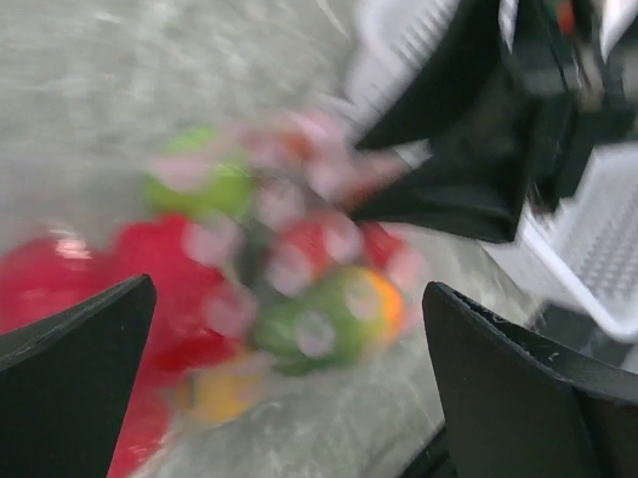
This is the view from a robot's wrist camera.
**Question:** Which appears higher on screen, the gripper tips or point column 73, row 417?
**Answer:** the gripper tips

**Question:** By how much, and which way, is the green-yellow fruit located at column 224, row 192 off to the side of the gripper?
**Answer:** left 40 mm

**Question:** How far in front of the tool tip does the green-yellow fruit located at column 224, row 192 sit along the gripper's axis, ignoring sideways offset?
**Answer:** 106 mm

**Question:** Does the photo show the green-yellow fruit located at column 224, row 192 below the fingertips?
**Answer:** no

